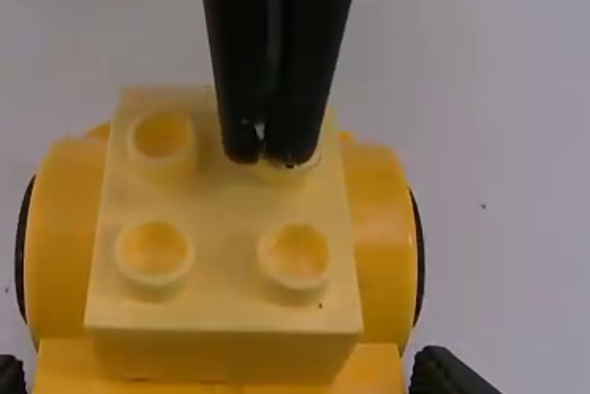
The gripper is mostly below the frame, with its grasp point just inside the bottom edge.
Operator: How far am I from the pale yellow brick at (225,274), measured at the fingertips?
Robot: It's 3.1 cm.
